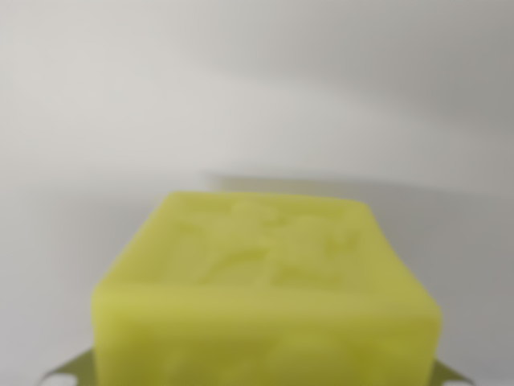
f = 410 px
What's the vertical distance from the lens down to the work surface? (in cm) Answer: It's 12.4 centimeters up.
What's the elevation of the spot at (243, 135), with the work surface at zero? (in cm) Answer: It's 0.0 centimeters up.
